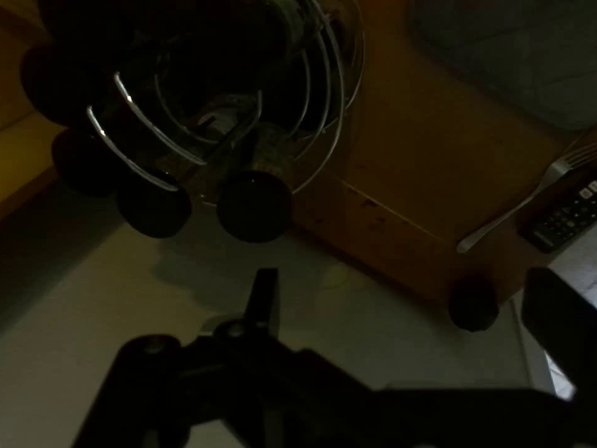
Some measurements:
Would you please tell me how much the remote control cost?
Can't tell from the photo.

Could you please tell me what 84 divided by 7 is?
84 divided by 7 is 12.

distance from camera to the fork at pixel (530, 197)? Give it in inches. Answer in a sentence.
Measured from the camera, the fork at pixel (530, 197) is 18.2 inches away.

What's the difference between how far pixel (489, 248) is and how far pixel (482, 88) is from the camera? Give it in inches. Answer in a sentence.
Pixel (489, 248) sits deeper in the scene than pixel (482, 88), by 3.8 inches.

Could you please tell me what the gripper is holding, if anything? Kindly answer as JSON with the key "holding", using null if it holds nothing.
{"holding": null}

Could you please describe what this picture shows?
A dim view from above shows a dark gripper over a pale surface, near a wire rack of dark-lidded jars and a brown wooden surface with a fork and a remote control.

